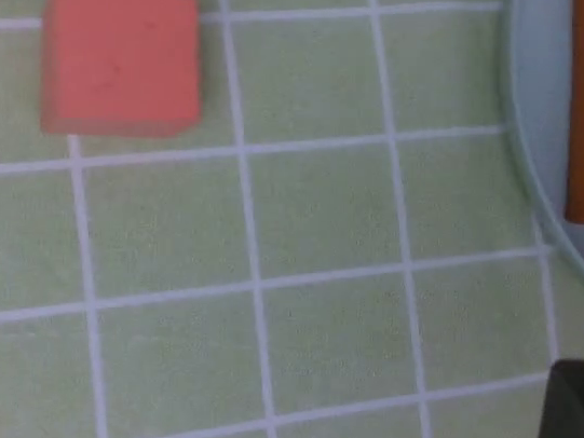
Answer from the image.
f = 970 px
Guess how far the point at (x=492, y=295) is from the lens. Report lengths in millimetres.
It's roughly 306 millimetres from the lens.

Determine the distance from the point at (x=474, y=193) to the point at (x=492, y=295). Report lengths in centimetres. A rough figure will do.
About 3 centimetres.

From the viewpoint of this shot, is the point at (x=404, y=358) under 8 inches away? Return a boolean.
False

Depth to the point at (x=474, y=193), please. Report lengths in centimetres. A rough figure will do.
31 centimetres, roughly.

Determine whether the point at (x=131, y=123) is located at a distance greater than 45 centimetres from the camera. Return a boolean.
False

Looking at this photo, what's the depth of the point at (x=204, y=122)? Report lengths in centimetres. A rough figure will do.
The point at (x=204, y=122) sits about 28 centimetres away.

